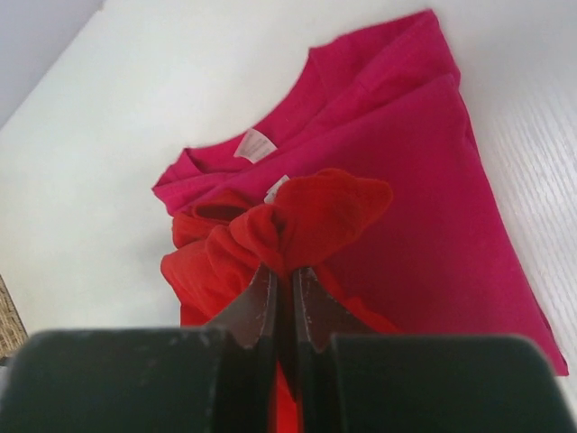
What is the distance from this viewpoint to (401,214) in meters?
0.23

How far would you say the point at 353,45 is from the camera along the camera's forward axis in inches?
9.12

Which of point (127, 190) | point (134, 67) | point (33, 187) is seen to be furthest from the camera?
point (33, 187)

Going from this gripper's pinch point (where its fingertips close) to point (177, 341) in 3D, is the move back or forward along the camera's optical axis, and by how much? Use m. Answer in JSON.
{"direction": "back", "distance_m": 0.115}

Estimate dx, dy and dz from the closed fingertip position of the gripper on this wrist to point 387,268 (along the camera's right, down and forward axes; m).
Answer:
(0.068, 0.017, 0.094)

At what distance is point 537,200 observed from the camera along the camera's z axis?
21.7 cm

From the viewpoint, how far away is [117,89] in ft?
1.19

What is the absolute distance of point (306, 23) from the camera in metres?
0.25

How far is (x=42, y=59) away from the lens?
0.38 metres

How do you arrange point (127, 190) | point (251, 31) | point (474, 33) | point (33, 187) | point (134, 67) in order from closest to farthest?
point (474, 33) < point (251, 31) < point (134, 67) < point (127, 190) < point (33, 187)

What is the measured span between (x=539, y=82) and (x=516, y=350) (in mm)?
230

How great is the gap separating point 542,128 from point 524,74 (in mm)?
34

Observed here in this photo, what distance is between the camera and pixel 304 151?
0.26 metres

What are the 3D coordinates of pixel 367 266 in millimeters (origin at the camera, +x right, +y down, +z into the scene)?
(54, 34, 247)

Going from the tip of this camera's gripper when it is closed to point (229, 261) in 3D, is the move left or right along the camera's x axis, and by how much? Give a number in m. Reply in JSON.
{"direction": "left", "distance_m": 0.025}

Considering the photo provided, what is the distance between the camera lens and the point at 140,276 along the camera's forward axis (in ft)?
1.43

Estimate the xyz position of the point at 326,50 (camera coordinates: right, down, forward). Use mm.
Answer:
(25, -113, 241)

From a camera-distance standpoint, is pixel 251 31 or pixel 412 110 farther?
pixel 251 31

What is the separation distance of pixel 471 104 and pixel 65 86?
416 mm

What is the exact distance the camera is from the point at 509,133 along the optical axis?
0.22 meters

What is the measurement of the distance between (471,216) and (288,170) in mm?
128

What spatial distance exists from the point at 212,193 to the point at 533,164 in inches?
9.07

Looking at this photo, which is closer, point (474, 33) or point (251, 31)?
point (474, 33)

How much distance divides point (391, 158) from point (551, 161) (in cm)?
9.2

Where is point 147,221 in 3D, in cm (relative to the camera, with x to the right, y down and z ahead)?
(-16.2, 0.4, 40.1)

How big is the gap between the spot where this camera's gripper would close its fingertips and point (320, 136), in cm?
12.6
